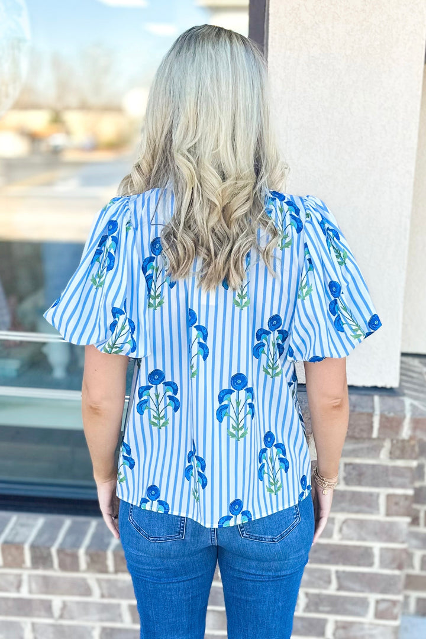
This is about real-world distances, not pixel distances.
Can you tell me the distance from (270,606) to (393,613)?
0.97m

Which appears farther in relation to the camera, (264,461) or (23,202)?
(23,202)

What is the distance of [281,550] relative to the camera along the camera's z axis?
124 centimetres

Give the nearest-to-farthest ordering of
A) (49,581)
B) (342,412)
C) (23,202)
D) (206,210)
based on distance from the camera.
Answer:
(206,210)
(342,412)
(49,581)
(23,202)

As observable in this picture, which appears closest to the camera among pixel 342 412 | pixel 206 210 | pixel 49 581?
pixel 206 210

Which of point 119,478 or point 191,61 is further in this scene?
point 119,478

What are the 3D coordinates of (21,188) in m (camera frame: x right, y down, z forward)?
(-1.44, -0.99, 4.36)

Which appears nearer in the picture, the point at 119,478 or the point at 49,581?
the point at 119,478

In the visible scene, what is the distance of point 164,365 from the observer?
1224 mm

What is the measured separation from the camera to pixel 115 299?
3.72ft

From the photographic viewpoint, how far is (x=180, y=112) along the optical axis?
3.60 feet

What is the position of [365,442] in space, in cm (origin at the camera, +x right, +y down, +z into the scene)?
(49, 40, 187)

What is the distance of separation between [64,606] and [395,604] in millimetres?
1176

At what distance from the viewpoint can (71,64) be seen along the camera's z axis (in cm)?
359

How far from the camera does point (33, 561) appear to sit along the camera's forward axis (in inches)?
80.4

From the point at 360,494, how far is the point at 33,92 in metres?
2.95

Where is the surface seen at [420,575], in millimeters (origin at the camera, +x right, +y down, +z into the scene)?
(833, 1025, 2320)

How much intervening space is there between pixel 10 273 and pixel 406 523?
7.40ft

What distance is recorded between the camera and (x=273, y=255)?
3.72 feet

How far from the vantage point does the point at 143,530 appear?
4.13 feet

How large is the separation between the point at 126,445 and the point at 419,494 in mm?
1411

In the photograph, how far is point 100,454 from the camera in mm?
1345

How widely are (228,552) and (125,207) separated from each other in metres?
0.78
